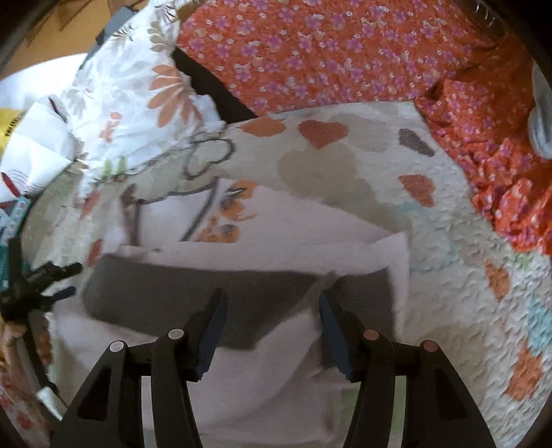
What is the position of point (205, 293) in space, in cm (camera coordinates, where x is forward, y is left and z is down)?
(18.5, 6.2, 5.2)

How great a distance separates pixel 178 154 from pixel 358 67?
0.422 metres

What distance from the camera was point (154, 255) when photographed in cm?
22.3

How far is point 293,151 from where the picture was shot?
30.6 centimetres

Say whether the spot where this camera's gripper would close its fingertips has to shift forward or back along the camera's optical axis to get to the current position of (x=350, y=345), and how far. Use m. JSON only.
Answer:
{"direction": "back", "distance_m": 0.059}

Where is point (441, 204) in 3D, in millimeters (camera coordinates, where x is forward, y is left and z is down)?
(217, -228, -44)

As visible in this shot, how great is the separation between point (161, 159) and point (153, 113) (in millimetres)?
102

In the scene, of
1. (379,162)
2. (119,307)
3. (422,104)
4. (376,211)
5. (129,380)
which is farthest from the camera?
(422,104)

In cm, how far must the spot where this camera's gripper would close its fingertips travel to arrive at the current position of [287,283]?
5.6

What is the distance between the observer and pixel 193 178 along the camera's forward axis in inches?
12.59

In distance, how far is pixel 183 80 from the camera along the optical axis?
312 millimetres

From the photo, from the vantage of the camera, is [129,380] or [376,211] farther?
[376,211]

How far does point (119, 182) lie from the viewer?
0.384m

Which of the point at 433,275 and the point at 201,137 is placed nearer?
the point at 433,275

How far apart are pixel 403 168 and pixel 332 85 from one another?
25.9 cm

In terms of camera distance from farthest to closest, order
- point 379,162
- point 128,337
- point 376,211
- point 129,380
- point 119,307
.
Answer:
1. point 379,162
2. point 376,211
3. point 119,307
4. point 128,337
5. point 129,380

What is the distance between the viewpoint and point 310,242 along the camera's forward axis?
214 mm

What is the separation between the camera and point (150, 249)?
0.242 meters

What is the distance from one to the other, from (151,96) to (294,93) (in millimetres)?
300

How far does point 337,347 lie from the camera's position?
79 millimetres

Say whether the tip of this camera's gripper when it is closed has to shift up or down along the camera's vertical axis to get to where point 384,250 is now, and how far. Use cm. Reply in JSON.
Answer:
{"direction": "up", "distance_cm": 2.3}

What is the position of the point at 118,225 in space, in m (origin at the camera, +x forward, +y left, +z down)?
(0.308, 0.278, -0.021)

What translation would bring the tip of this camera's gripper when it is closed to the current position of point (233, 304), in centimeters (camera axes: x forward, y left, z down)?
(4.6, 3.5, 2.2)

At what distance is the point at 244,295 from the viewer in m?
0.180

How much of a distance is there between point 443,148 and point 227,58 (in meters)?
0.454

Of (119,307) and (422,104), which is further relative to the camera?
(422,104)

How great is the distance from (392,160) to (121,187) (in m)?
0.521
